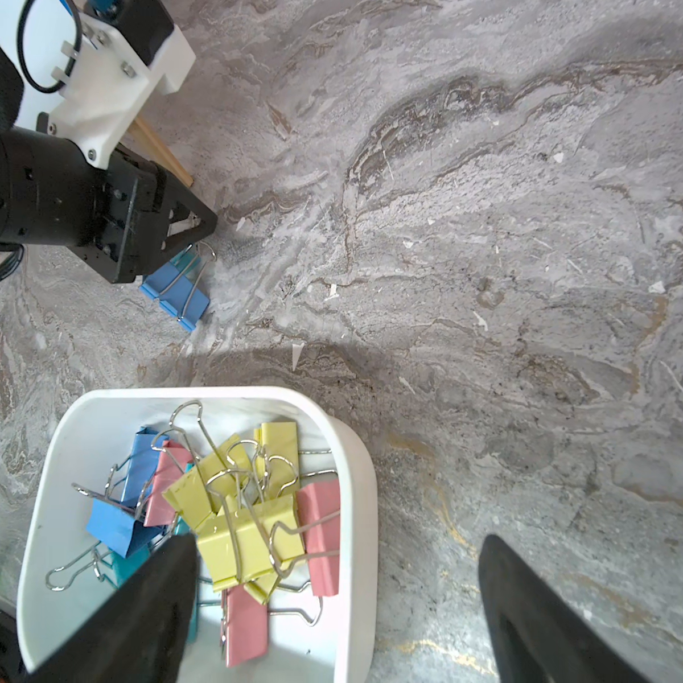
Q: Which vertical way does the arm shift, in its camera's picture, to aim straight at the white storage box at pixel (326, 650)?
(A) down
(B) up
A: (A) down
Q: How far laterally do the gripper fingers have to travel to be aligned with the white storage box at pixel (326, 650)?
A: Left by 7 mm.
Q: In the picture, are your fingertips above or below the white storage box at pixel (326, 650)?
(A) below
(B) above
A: (B) above
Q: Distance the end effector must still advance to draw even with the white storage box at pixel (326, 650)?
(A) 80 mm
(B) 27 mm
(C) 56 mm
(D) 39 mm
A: (C) 56 mm
